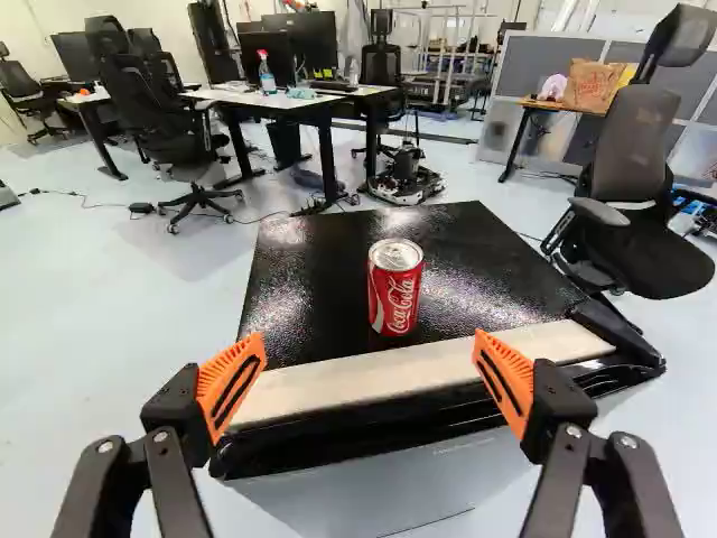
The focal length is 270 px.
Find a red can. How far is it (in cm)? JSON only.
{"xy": [397, 291], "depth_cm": 26.6}
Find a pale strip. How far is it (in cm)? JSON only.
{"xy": [436, 364], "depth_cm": 28.6}
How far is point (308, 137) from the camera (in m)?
4.024
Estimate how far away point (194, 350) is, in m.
1.215
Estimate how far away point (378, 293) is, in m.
0.277
